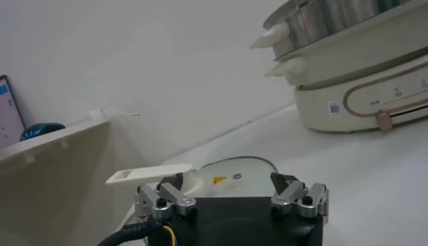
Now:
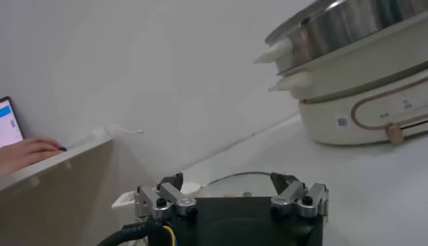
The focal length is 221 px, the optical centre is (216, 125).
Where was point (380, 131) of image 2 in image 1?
[371, 118]
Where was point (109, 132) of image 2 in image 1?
[105, 114]
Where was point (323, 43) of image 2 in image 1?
[320, 27]
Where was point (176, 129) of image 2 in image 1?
[172, 113]
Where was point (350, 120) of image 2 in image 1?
[342, 107]
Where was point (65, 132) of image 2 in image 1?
[62, 112]
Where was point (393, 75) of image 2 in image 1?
[387, 63]
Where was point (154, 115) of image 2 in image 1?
[151, 98]
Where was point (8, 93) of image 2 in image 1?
[6, 73]
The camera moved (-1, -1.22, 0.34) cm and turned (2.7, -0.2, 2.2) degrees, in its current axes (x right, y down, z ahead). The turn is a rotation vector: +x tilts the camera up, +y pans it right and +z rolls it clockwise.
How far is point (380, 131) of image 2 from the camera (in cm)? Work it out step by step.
In image 1: (371, 118)
Lens distortion: small
Corrected for the turn = (371, 118) rotated by (-2.7, 0.2, -2.2) degrees = (372, 122)
Disparity in y = 122 - 131 = -9 px, too small to triangulate
Depth ≈ 30.4 cm
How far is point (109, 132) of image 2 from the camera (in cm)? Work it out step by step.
In image 1: (105, 114)
Lens distortion: small
Corrected for the turn = (105, 114) rotated by (-2.7, 0.2, -2.2) degrees = (106, 129)
Disparity in x = 106 - 109 = -3 px, too small to triangulate
Depth ≈ 74.3 cm
